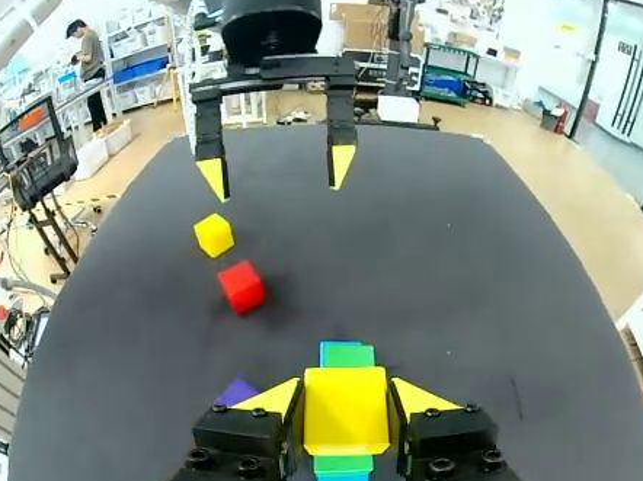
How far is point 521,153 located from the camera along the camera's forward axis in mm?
2434

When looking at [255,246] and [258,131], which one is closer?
[255,246]

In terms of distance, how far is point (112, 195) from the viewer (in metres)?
1.940

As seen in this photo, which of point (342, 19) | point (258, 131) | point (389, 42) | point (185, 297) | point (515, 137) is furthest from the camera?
point (342, 19)

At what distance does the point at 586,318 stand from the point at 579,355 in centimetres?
5.7

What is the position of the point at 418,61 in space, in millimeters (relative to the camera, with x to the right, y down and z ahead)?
(1098, -2232, 3178)

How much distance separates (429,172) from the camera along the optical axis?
45.2cm

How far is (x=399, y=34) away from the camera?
1.927 metres

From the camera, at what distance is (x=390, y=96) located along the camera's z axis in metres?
2.282

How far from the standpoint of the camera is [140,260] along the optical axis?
32.1 cm

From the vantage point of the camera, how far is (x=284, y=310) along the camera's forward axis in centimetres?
27.0

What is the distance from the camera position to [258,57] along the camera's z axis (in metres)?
0.210

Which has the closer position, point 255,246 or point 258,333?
point 258,333

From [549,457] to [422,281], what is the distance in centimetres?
20.8

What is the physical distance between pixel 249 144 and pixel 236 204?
187 mm

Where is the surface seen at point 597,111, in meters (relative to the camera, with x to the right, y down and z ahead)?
(3.573, -1.917, 2.598)

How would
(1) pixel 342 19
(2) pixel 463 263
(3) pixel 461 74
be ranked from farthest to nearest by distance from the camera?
(3) pixel 461 74, (1) pixel 342 19, (2) pixel 463 263

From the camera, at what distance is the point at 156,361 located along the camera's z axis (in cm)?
22.9

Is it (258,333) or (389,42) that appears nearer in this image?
(258,333)

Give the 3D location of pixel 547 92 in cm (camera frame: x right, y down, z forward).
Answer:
(339.1, -247.2, 342.8)

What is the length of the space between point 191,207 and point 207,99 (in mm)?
207

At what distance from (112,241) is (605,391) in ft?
1.981

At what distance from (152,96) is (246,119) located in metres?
2.172
